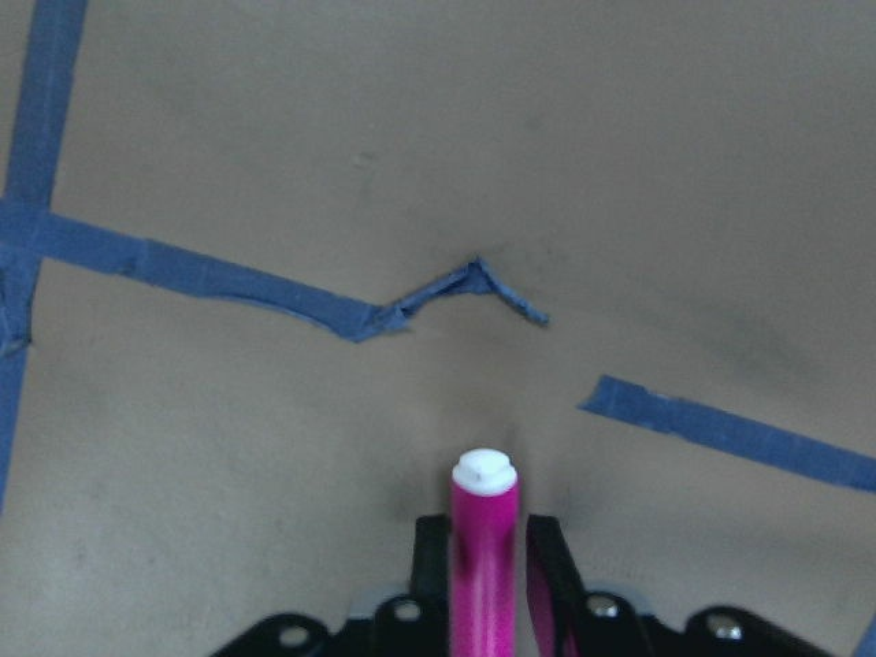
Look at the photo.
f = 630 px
viewer distance to the pink plastic pen seen at (486, 602) ... 0.15 m
